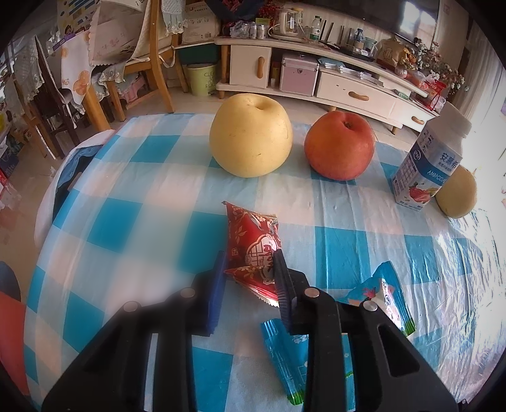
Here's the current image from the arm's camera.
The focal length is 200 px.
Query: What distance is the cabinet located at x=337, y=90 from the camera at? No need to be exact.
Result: Looking through the camera, the cabinet located at x=337, y=90 is about 962 mm away.
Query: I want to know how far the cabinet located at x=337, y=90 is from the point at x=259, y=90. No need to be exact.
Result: As the crow flies, the cabinet located at x=337, y=90 to the point at x=259, y=90 is 498 mm.
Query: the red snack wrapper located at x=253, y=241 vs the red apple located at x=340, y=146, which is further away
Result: Of the red snack wrapper located at x=253, y=241 and the red apple located at x=340, y=146, the more remote from the camera is the red apple.
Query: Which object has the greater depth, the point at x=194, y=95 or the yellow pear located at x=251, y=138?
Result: Of the point at x=194, y=95 and the yellow pear located at x=251, y=138, the more distant from the viewpoint is the point at x=194, y=95.
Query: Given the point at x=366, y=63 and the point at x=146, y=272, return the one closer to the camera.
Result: Weighing the point at x=366, y=63 against the point at x=146, y=272 for camera distance, the nearer is the point at x=146, y=272.
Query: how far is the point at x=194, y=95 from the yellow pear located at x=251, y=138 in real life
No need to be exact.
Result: The estimated distance from the point at x=194, y=95 to the yellow pear located at x=251, y=138 is 1416 mm.
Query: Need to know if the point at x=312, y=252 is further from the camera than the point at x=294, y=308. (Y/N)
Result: Y
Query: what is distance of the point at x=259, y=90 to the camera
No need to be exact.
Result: The distance from the camera to the point at x=259, y=90 is 1085 mm.
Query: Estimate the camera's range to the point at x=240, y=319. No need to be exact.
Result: Along the camera's viewing axis, the point at x=240, y=319 is 123 mm out.
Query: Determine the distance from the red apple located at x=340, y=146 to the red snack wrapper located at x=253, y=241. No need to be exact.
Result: The straight-line distance between the red apple located at x=340, y=146 and the red snack wrapper located at x=253, y=241 is 117 mm.
